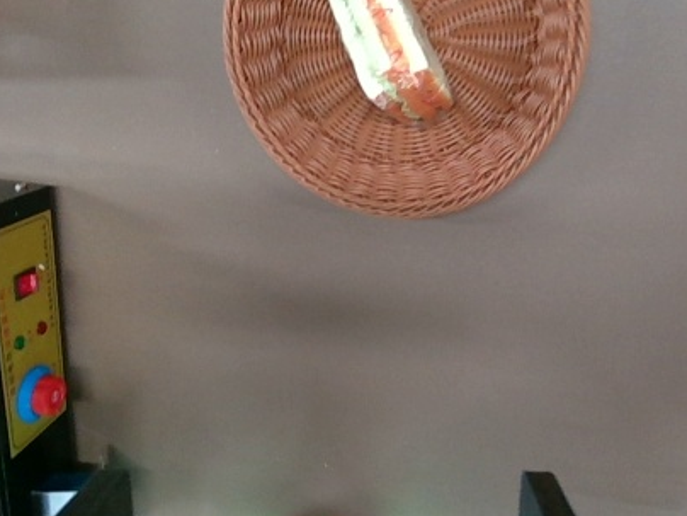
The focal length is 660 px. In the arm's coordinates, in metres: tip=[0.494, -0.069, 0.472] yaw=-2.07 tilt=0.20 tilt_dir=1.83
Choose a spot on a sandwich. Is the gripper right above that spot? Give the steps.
Sandwich: at (386, 28)
Where the gripper would land: (436, 180)
Error right in the picture ≈ -0.034 m
Error up in the picture ≈ 0.123 m
Picture right, in the arm's axes = (cos(yaw), sin(yaw)) = (cos(-2.07), sin(-2.07)) = (-0.479, -0.878)
Picture up, in the arm's axes = (-sin(yaw), cos(yaw)) = (0.878, -0.479)
Move = error right * picture right + error up * picture up = -0.034 * (-0.479, -0.878) + 0.123 * (0.878, -0.479) = (0.124, -0.029) m
Target = tip + move = (0.494, -0.069) + (0.124, -0.029) = (0.618, -0.098) m
Length of the move = sqrt(0.124^2 + (-0.029)^2) = 0.127 m
Lined up (within 0.02 m)? 0.127 >= 0.02, so no
